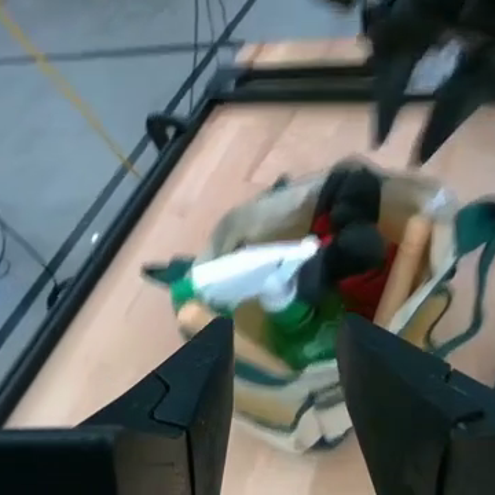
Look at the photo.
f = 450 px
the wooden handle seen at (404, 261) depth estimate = 281 mm
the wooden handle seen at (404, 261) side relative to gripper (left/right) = Right
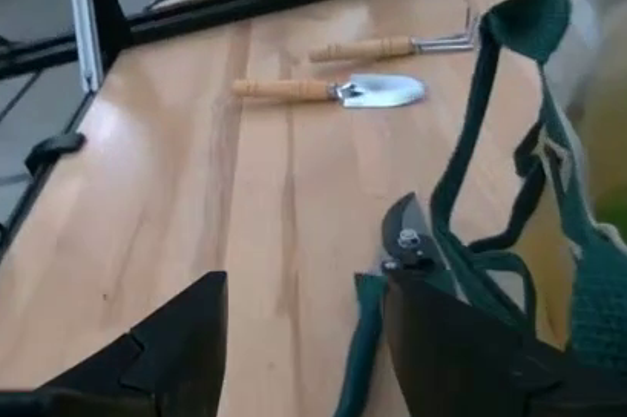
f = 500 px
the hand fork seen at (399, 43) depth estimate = 457 mm
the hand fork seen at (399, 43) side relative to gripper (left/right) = Right
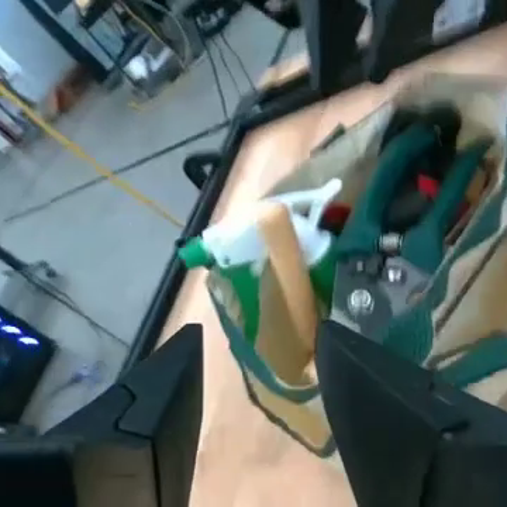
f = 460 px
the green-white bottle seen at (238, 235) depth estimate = 253 mm
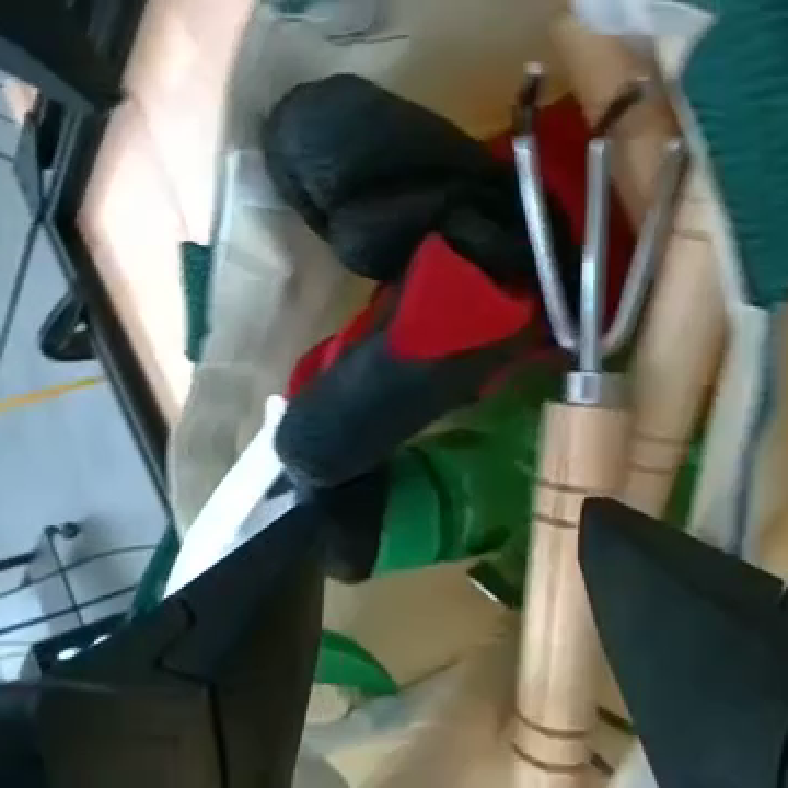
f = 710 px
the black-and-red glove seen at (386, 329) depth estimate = 127 mm
